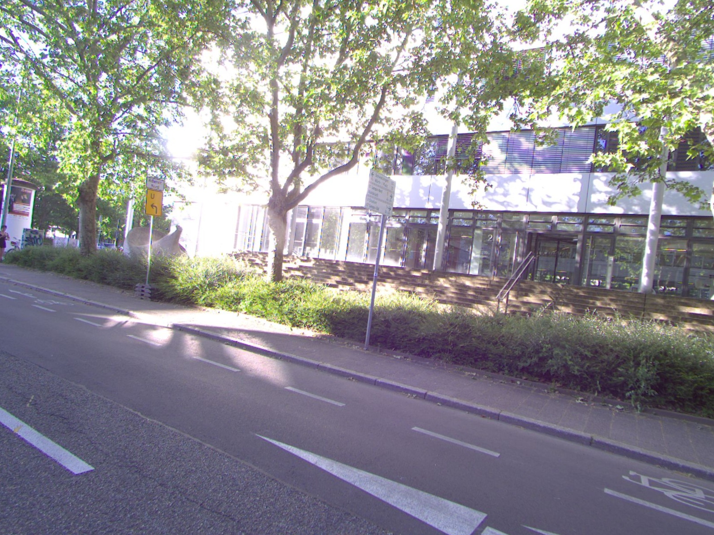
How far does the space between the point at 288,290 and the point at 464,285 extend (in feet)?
25.4

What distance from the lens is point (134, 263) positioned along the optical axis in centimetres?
1453

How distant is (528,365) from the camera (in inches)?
298

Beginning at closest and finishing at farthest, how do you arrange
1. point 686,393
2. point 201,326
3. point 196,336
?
1. point 686,393
2. point 196,336
3. point 201,326

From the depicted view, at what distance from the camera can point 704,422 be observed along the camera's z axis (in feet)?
20.3

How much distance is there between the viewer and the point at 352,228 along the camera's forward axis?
2626cm

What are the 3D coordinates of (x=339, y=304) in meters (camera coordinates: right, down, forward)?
(-0.40, 0.85, 10.39)

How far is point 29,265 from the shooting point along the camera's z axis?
61.0ft

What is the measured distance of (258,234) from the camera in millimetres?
31086

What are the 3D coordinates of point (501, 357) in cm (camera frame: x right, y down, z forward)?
(268, 161, 803)

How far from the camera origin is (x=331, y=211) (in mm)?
32506

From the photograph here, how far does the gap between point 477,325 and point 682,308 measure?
8.43 meters

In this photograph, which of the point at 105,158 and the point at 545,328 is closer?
the point at 545,328

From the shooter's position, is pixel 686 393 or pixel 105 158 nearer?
pixel 686 393

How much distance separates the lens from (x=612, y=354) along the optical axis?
718 cm

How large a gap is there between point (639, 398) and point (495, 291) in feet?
30.1

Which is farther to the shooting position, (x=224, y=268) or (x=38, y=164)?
(x=38, y=164)

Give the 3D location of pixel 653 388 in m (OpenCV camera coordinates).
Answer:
(4.71, 1.85, 6.82)

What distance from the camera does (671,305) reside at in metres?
13.4

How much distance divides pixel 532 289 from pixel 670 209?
7102mm

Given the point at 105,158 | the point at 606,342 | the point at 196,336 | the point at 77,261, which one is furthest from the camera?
the point at 105,158

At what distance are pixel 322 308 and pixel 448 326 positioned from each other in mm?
2965

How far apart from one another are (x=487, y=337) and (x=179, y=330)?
6526 millimetres
